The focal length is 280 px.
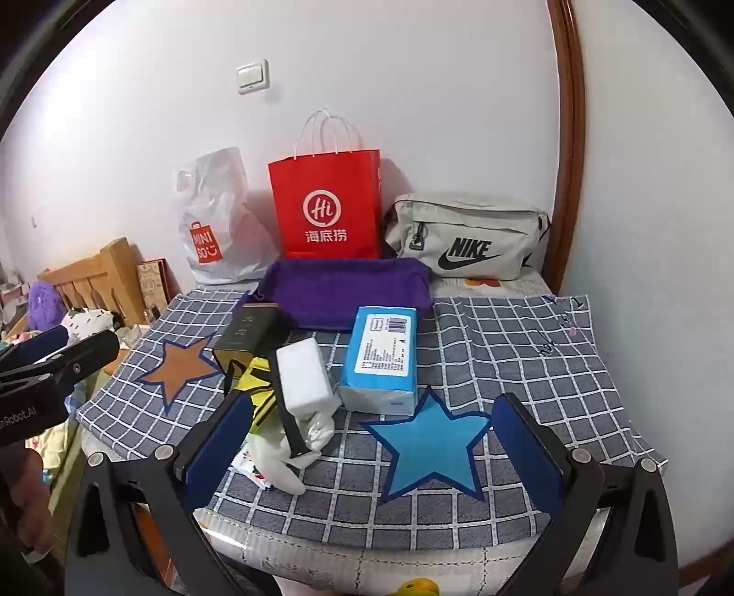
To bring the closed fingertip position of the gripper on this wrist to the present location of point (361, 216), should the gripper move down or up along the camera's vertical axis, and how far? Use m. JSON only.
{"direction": "up", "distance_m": 0.242}

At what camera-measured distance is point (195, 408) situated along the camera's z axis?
34.3 centimetres

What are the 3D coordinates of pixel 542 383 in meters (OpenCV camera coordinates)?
(0.249, 0.105, 0.352)

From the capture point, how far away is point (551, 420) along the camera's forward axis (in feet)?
0.99

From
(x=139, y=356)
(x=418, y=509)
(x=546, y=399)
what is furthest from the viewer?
(x=139, y=356)

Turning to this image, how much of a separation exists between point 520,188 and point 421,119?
306 millimetres

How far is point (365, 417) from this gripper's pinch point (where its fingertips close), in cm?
23.3

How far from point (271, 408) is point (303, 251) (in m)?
0.43

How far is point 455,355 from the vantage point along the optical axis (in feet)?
1.35

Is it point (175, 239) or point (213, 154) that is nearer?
point (213, 154)

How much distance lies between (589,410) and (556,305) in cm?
26.6

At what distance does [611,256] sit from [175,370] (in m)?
0.91

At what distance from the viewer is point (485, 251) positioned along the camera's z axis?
0.56 m

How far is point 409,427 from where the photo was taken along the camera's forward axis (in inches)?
12.75

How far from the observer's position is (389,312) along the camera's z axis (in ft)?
1.37

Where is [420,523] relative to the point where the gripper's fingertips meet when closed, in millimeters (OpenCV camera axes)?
(46, 173, 92)

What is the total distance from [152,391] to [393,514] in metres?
0.42

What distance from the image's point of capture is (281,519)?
0.744 feet

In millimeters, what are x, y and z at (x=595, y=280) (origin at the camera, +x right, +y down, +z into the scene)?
(536, -76, 525)

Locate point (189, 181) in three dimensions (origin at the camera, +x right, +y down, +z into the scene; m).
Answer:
(-0.393, -0.281, 0.465)

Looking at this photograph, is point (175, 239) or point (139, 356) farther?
point (175, 239)

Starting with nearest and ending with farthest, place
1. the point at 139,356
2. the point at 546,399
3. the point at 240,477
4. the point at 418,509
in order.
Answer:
1. the point at 418,509
2. the point at 240,477
3. the point at 546,399
4. the point at 139,356

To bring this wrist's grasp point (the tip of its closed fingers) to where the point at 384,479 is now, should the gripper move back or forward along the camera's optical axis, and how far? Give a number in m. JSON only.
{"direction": "forward", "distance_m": 0.141}

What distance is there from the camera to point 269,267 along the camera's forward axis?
2.011ft

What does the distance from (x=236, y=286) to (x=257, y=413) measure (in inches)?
16.87

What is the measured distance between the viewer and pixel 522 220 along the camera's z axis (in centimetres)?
55.0

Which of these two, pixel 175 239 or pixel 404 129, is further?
pixel 175 239
